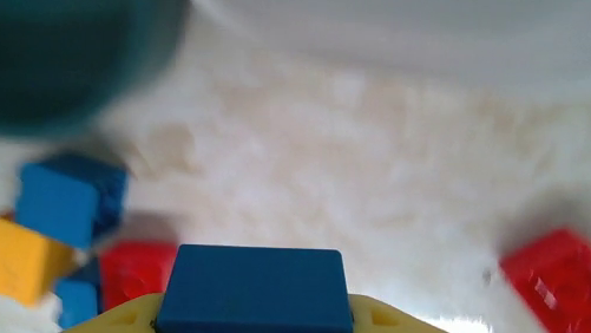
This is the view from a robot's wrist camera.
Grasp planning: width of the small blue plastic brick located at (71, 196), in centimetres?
Approximately 4.8 centimetres.

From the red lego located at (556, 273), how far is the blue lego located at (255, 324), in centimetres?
Straight line: 15.6 centimetres.

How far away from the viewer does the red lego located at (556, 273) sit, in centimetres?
I'd say 17.4 centimetres.

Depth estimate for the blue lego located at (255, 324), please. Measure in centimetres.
Looks like 7.0 centimetres.

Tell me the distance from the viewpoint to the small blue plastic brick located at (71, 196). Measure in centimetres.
Depth: 20.6 centimetres.

